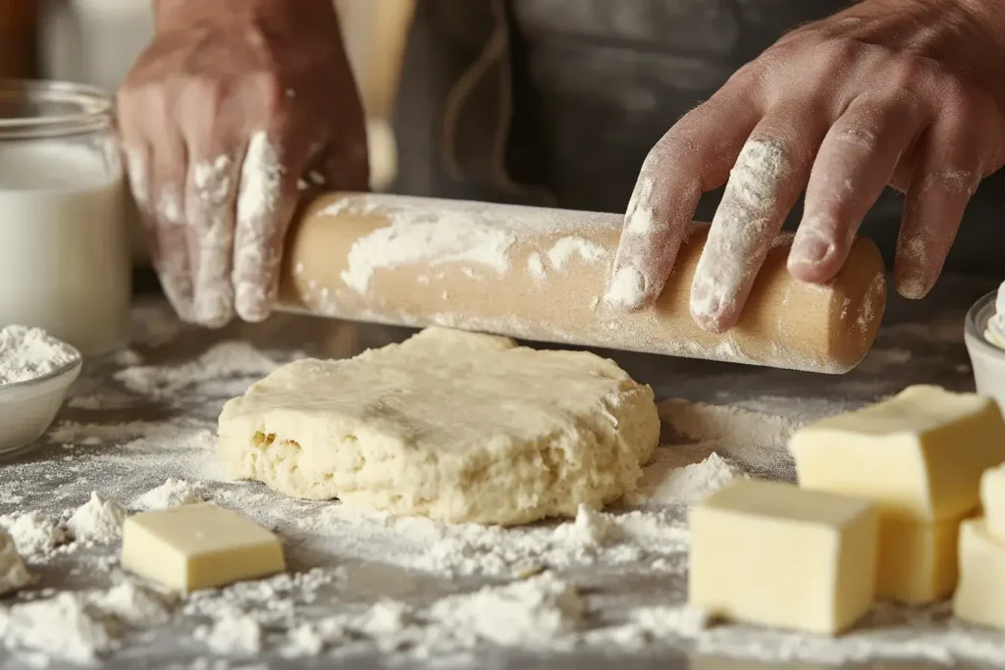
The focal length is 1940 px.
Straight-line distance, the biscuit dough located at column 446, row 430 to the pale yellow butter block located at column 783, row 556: 150 mm.
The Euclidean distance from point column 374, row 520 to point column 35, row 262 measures 240 mm.
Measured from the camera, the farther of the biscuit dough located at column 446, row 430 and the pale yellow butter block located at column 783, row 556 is the biscuit dough.
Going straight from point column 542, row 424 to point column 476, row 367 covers 76 mm.
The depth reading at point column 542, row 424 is 691 mm.
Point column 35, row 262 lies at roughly 842 mm from the camera.
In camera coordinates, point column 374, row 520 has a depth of 688 mm.
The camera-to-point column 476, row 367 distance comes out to 761 mm.
